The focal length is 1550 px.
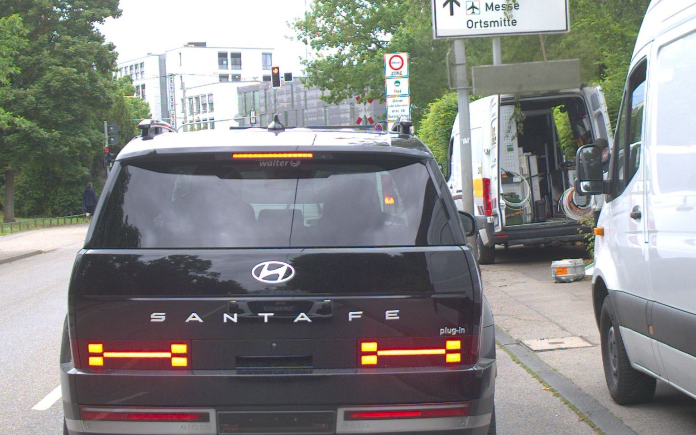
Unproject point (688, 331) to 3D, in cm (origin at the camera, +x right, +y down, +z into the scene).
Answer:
(170, 56, 779)

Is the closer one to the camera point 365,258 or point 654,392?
point 365,258

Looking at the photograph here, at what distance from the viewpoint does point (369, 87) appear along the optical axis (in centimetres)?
6248

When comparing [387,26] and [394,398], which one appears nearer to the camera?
[394,398]

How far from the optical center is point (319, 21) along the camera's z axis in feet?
205

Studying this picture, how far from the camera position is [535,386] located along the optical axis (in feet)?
36.7

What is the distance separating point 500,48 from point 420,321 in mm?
17159

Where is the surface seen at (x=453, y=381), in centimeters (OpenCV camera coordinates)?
(41, 64, 606)

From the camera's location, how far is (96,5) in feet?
193

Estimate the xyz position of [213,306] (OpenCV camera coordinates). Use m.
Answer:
(-0.51, 0.34, 5.93)

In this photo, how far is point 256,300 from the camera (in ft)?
19.4

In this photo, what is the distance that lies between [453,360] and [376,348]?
1.04 feet

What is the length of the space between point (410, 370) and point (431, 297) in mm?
293

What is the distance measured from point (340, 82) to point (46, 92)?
43.3 ft

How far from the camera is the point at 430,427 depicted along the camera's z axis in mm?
6064

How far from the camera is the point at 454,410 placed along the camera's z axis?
6.00m

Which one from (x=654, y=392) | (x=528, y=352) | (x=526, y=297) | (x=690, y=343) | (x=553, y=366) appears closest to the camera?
(x=690, y=343)

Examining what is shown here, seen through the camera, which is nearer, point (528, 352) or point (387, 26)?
point (528, 352)

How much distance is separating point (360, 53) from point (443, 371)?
185ft

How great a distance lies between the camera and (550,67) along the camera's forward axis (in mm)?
22741

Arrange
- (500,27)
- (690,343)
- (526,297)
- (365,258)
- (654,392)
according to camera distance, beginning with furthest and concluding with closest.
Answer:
(500,27) > (526,297) > (654,392) > (690,343) > (365,258)

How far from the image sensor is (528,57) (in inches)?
898

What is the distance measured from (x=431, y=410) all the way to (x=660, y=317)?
275cm
